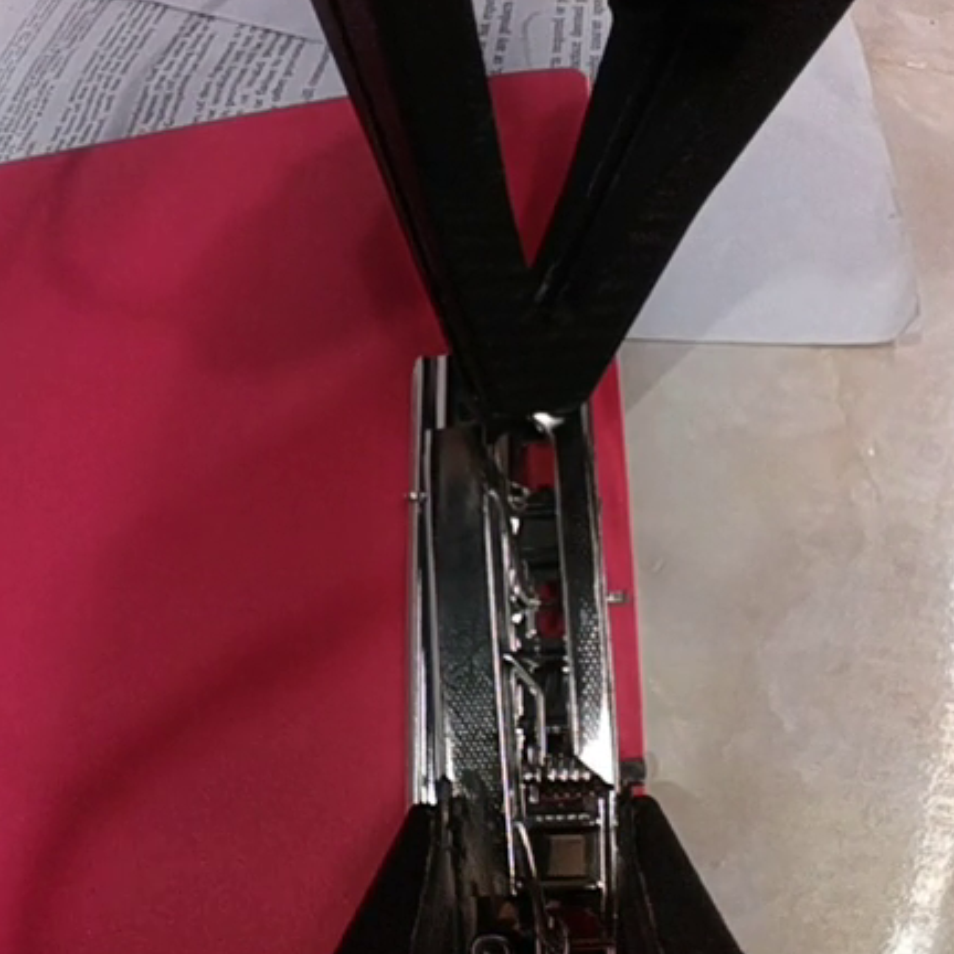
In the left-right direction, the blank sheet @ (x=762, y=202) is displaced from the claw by 4.3 cm to the right.
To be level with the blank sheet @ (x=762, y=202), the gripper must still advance 7.7 cm.
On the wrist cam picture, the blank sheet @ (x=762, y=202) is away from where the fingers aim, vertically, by 6.8 cm up.
